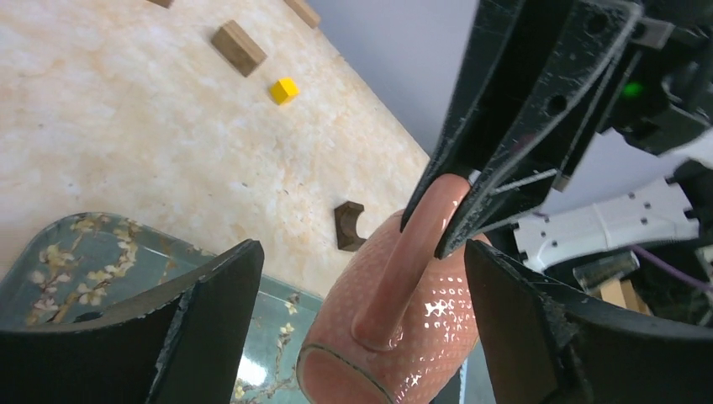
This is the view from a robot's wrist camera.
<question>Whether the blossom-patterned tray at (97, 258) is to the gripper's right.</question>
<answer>No.</answer>
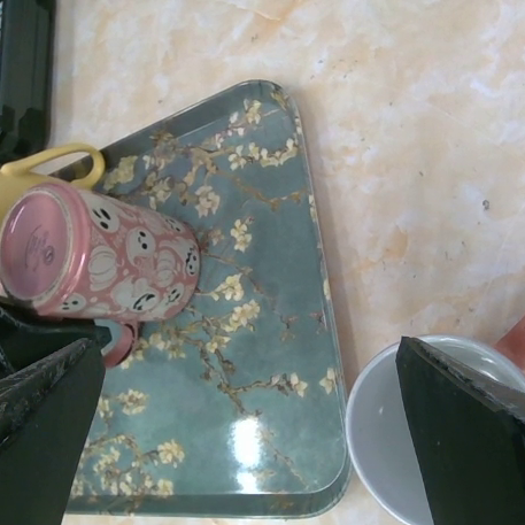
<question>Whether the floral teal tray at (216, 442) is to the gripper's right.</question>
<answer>No.</answer>
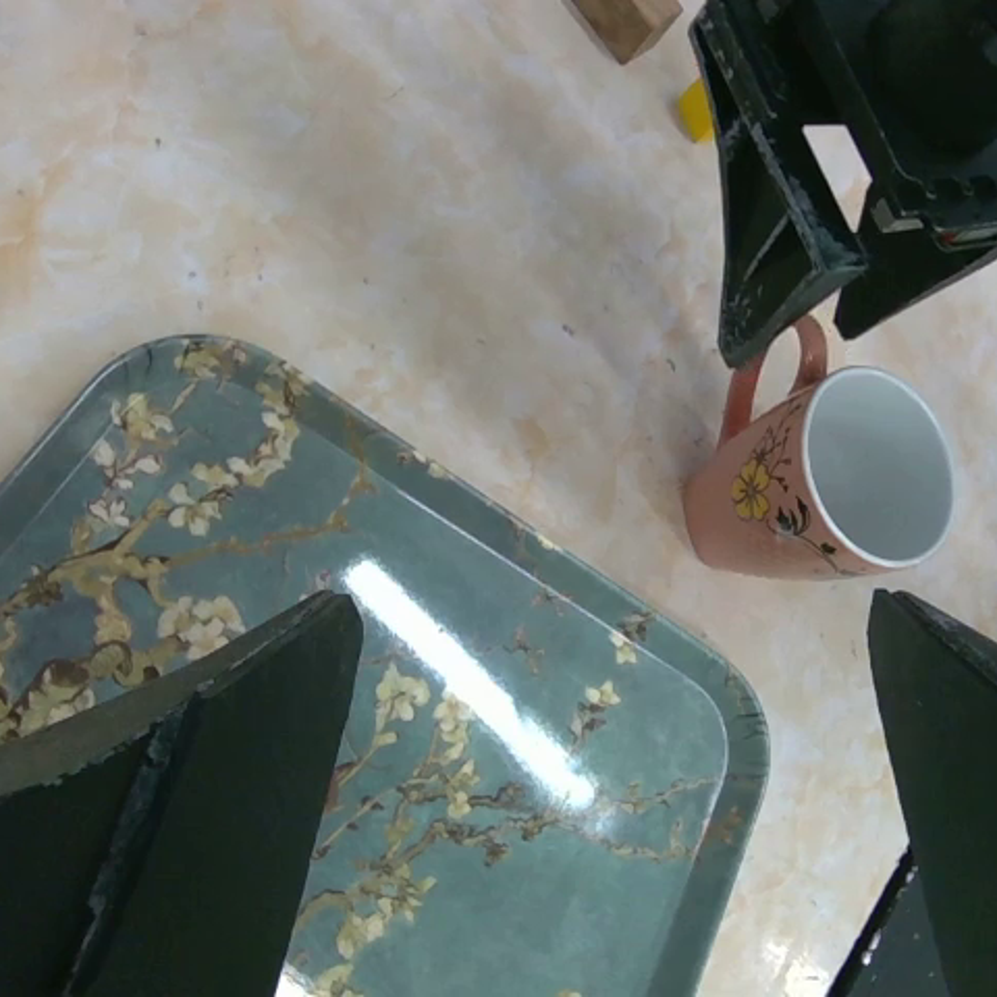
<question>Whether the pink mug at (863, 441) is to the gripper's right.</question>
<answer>Yes.</answer>
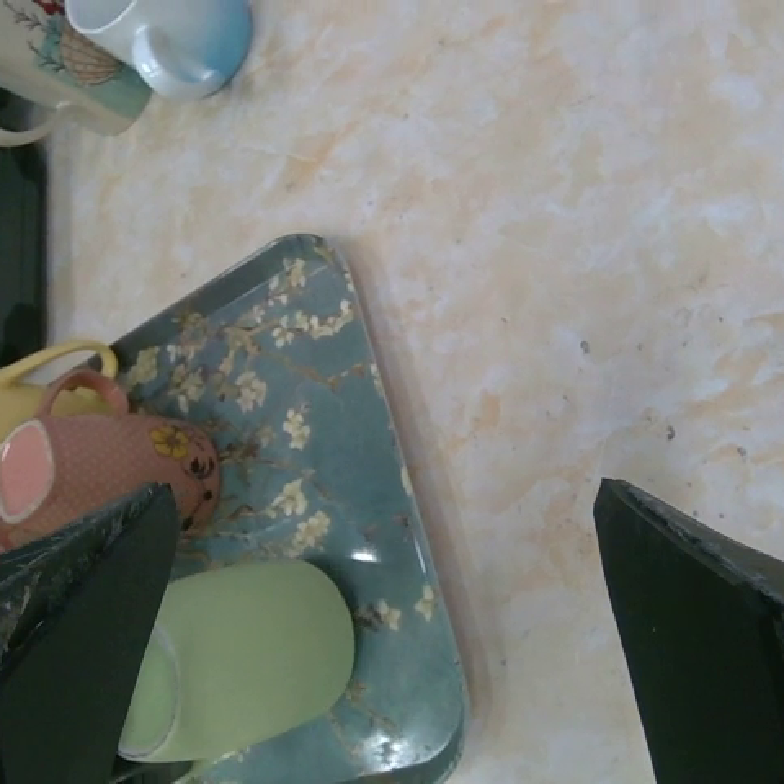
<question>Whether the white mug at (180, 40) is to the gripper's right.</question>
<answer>No.</answer>
